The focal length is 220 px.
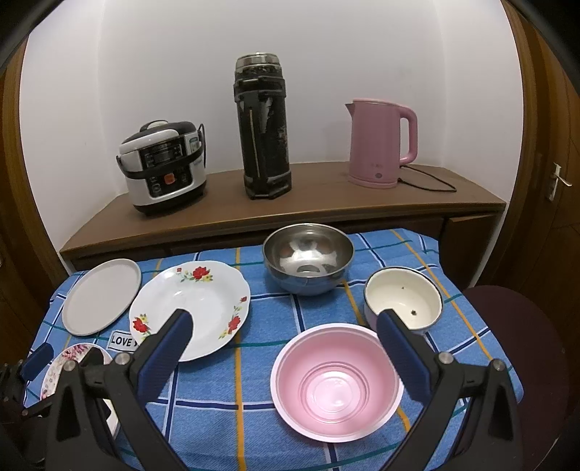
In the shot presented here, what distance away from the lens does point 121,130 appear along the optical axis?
573 mm

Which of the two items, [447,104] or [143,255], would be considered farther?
[447,104]

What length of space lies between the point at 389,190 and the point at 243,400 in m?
0.541

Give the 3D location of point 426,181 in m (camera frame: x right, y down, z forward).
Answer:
(0.459, -0.215, 0.584)

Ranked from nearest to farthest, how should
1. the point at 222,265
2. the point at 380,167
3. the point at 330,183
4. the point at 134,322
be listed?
1. the point at 134,322
2. the point at 222,265
3. the point at 380,167
4. the point at 330,183

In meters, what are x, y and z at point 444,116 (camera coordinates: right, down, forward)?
(0.729, -0.594, 0.668)

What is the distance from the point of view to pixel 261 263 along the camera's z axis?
373 millimetres

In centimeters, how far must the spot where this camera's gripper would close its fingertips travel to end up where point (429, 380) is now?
9.0

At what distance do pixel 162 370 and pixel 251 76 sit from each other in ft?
1.545

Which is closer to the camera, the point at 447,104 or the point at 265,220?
the point at 265,220

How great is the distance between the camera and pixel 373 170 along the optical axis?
50.1 cm

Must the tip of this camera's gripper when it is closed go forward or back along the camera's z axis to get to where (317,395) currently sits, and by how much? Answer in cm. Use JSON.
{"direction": "forward", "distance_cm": 5.8}

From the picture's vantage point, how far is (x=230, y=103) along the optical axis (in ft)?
2.001

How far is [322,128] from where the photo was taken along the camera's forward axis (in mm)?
696

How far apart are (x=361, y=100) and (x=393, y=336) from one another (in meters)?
0.544

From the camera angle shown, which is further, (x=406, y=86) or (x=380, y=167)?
(x=406, y=86)

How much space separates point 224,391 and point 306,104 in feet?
2.611

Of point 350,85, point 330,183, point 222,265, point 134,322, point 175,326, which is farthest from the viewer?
point 350,85

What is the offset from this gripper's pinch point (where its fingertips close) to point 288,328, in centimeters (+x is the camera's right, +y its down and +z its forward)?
(0.6, 6.4, 13.7)

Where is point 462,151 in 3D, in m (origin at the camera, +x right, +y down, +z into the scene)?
(0.764, -0.413, 0.651)

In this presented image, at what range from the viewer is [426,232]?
1.606ft

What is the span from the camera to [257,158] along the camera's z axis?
16.75 inches

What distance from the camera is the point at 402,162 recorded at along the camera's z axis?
1.679 ft

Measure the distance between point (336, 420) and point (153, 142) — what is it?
0.543 metres

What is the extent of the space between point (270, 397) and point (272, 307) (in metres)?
0.126

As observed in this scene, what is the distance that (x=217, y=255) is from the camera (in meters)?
0.392

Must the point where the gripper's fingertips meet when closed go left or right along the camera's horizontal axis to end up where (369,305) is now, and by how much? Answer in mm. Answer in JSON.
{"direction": "right", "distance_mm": 93}
